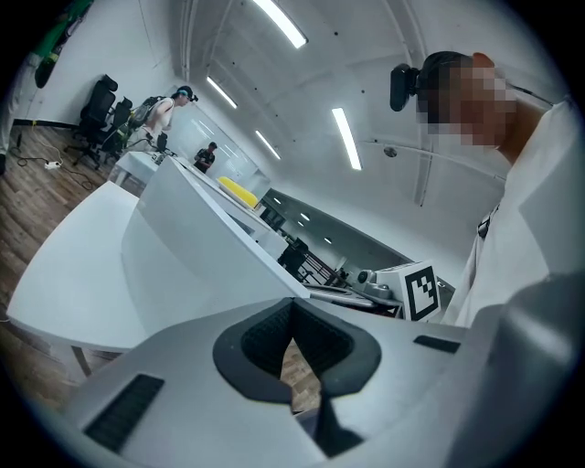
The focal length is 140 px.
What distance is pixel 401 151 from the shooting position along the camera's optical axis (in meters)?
2.03

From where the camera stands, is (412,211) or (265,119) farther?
(265,119)

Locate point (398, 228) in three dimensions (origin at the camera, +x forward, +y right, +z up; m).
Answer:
(2.726, 2.496, 0.063)

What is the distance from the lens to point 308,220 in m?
5.62

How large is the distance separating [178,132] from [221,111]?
163.0 cm

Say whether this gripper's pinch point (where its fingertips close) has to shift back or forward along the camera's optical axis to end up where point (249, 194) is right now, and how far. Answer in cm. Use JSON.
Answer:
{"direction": "forward", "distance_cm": 35.7}

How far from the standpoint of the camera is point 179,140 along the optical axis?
10.675ft

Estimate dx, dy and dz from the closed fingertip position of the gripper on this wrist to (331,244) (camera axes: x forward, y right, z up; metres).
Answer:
(5.156, 1.567, -0.450)

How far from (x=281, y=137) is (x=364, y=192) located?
3.47 m

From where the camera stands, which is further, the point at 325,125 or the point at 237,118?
the point at 237,118

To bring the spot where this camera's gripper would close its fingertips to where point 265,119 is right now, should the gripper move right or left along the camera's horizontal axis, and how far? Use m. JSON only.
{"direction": "left", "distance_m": 0.892}

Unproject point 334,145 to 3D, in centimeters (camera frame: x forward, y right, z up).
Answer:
(331.4, 116.8, 233.8)

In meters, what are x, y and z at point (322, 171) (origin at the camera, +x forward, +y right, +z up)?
(4.426, 1.060, 2.058)

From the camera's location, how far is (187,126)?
3223 millimetres

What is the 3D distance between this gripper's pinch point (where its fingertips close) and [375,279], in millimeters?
119

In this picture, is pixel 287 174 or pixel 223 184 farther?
pixel 287 174

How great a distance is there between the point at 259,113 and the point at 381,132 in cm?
400.1

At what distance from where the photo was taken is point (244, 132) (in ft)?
14.12

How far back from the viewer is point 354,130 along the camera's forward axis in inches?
96.49

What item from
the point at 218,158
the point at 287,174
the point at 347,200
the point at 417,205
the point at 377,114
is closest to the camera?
the point at 377,114

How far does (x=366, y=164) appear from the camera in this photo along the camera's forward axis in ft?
9.69

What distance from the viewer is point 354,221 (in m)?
3.41

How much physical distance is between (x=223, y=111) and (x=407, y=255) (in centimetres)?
688.5

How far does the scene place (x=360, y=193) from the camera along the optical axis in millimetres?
3479

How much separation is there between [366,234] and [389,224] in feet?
2.04

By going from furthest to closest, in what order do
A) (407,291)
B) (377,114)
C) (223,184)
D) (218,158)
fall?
(218,158) > (377,114) > (223,184) > (407,291)

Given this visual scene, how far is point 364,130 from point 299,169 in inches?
121.00
